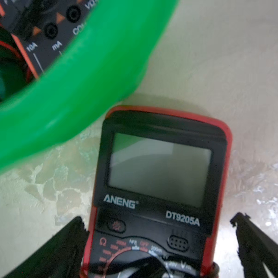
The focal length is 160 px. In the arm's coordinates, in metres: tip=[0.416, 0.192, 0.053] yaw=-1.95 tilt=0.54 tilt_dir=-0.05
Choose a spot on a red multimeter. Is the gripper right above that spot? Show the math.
Red multimeter: at (161, 168)
Spot straight below the gripper: (161, 225)
Gap right in the picture ~ 0.001 m
Gap up in the picture ~ 0.033 m
Picture right, in the arm's axes = (cos(yaw), sin(yaw)) = (cos(-1.95), sin(-1.95)) = (-0.370, -0.929)
Picture up, in the arm's axes = (-sin(yaw), cos(yaw)) = (0.929, -0.370)
Move = gap right * picture right + gap up * picture up = 0.001 * (-0.370, -0.929) + 0.033 * (0.929, -0.370) = (0.030, -0.013) m
Target = tip + move = (0.416, 0.192) + (0.030, -0.013) = (0.446, 0.179) m
Distance to move = sqrt(0.030**2 + (-0.013)**2) = 0.033 m
Lined up (within 0.02 m)? 0.033 >= 0.02, so no
